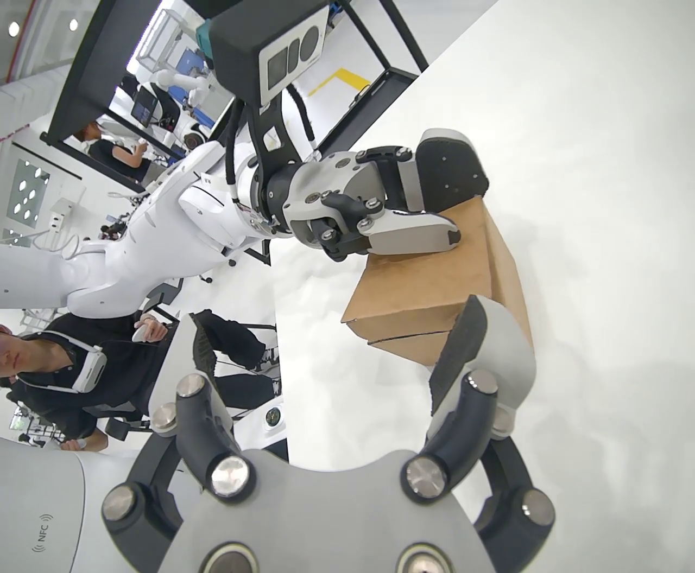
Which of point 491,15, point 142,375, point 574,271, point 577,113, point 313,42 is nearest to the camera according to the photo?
point 313,42

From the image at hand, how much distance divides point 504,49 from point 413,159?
310 mm

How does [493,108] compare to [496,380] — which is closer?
[496,380]

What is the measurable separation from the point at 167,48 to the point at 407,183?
4.00 metres

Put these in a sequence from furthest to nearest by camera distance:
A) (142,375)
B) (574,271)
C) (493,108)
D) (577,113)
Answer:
1. (142,375)
2. (493,108)
3. (577,113)
4. (574,271)

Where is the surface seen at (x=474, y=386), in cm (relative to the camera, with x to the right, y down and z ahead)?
(3.9, 2.8, 7.2)

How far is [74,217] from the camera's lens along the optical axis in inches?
128.49

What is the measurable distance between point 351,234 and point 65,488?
0.45 metres

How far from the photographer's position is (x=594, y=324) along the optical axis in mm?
157

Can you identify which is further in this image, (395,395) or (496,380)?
(395,395)

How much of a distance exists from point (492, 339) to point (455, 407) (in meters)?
0.02

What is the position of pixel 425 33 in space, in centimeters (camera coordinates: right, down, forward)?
(58.4, -160.9, 152.9)

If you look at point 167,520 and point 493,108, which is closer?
point 167,520

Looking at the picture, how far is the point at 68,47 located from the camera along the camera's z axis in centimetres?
402.9

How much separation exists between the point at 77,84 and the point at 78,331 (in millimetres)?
704

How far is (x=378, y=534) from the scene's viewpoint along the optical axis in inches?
2.07

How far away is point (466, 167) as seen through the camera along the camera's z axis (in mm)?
153

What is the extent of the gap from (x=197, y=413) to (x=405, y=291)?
0.11 metres

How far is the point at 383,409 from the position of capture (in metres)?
0.24

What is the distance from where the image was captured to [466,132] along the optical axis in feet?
0.96

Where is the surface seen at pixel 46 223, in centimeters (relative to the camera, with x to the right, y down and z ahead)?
(-368.3, -81.3, 316.6)

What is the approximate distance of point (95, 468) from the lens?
0.33m

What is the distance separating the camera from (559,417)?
6.02 inches
